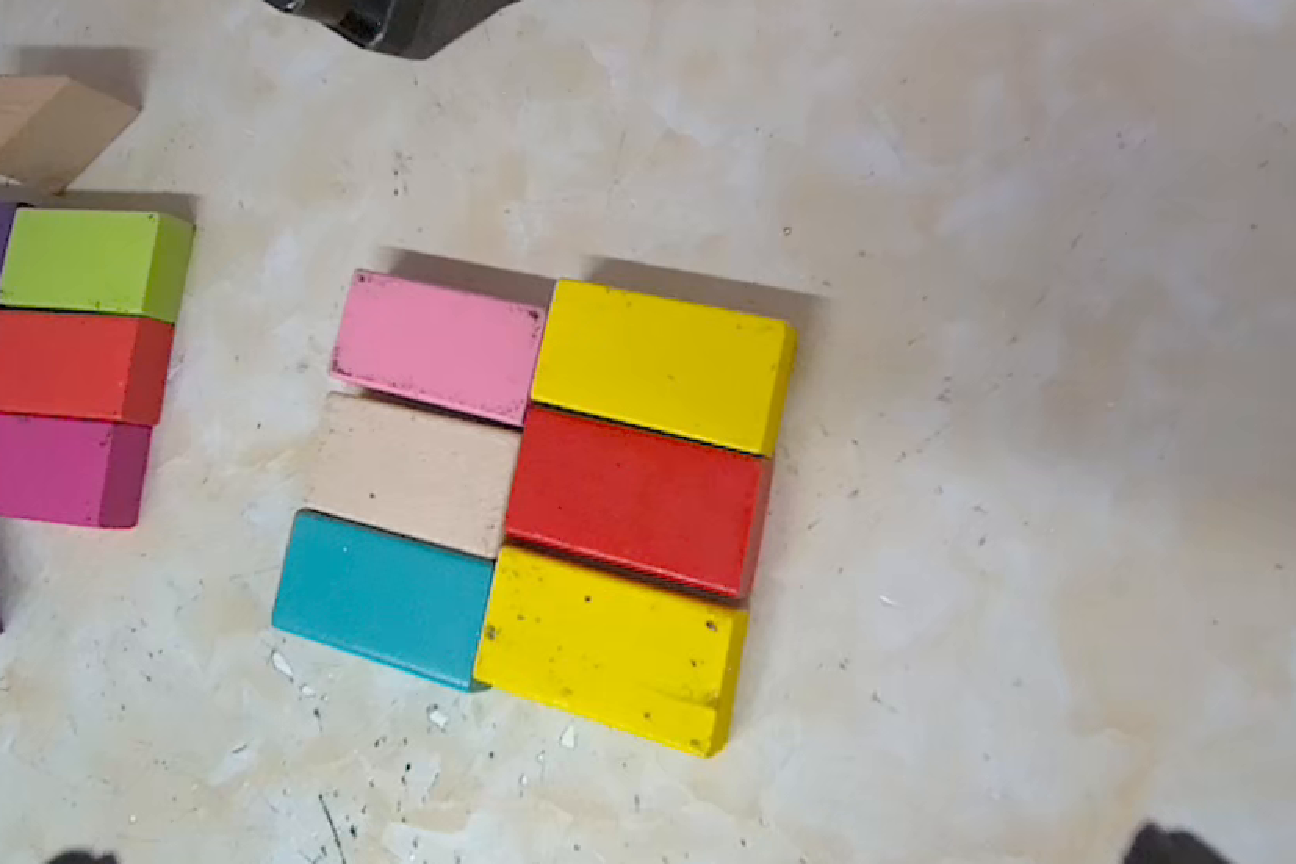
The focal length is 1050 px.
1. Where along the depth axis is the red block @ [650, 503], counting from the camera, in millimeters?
252 mm.
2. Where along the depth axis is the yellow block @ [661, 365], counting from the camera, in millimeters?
259 mm.
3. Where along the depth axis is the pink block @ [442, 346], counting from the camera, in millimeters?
279 mm.
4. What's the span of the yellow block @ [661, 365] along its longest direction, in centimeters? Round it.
6 cm.
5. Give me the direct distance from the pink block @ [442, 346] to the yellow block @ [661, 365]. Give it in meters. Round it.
0.06 m.
